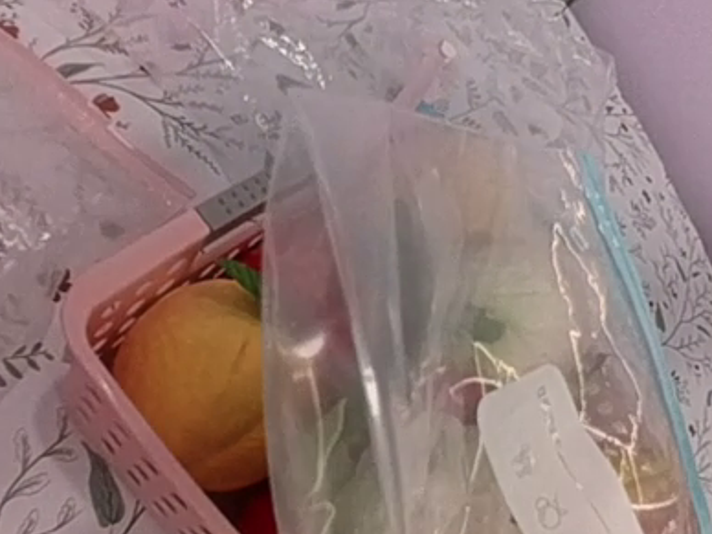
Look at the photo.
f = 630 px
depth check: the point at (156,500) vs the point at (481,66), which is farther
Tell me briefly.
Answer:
The point at (481,66) is the more distant one.
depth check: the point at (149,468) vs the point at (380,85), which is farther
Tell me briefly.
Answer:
The point at (380,85) is the more distant one.
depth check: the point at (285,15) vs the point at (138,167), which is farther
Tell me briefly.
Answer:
The point at (285,15) is the more distant one.
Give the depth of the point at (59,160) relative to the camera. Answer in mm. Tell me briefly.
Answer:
Estimated at 277 mm.
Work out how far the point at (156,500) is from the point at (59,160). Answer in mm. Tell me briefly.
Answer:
Close to 168 mm.
